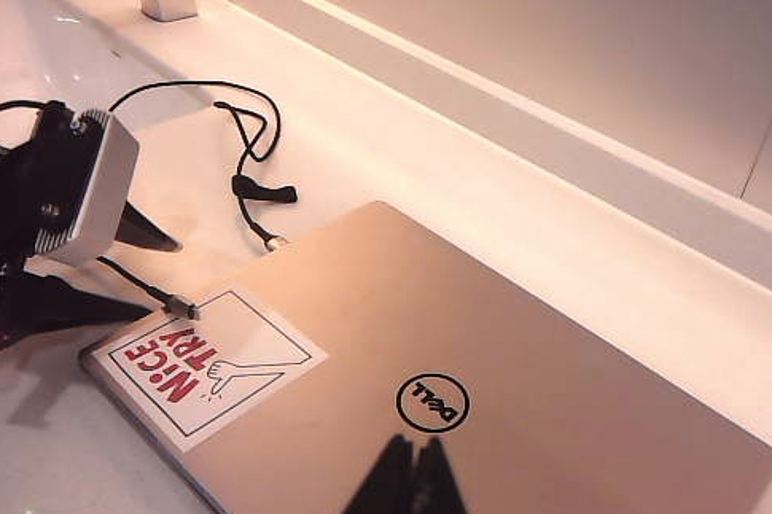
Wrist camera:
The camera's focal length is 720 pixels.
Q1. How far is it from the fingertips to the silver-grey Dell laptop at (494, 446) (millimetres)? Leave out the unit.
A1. 302

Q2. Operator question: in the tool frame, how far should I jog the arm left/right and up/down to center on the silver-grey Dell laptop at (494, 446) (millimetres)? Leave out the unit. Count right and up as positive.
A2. 9, -233

